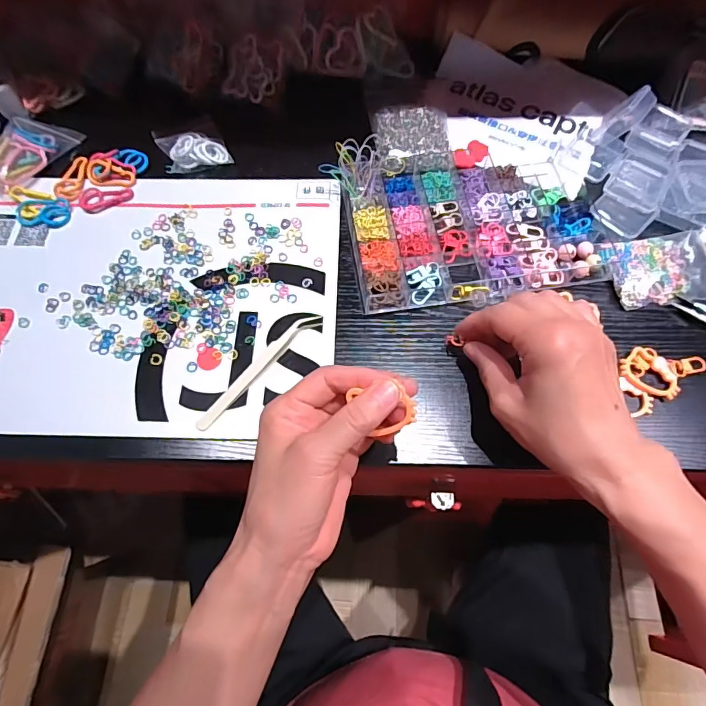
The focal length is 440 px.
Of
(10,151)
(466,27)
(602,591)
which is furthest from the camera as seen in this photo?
(602,591)

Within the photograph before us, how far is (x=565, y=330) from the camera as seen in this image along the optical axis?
0.252 metres

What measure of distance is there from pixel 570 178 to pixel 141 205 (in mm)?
394

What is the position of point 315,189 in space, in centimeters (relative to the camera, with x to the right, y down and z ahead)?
(-3.4, -14.9, 40.4)

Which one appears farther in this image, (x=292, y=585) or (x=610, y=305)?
(x=610, y=305)

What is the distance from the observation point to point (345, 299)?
0.371 m

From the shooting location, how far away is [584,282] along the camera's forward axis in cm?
37.2

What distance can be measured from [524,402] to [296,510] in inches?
5.80

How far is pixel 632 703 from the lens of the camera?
0.878 m

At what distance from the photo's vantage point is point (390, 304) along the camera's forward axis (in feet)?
1.173

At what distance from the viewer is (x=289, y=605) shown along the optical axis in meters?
0.258

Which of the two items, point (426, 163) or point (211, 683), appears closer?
point (211, 683)

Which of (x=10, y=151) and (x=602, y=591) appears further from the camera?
(x=602, y=591)

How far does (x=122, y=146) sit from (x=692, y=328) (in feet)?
1.727

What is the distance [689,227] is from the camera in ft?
1.264

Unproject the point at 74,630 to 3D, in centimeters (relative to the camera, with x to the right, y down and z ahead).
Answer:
(-53.7, 53.5, 85.6)

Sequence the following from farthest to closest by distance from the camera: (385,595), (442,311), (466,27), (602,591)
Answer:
(385,595) → (602,591) → (466,27) → (442,311)

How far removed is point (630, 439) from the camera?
0.254 metres

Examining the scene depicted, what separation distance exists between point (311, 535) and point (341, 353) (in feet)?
0.470

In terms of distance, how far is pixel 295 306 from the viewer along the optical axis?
36.5cm

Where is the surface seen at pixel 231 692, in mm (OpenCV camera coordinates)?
(-67, 189, 247)

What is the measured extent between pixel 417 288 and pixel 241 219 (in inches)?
6.59

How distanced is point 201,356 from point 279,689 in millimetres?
388
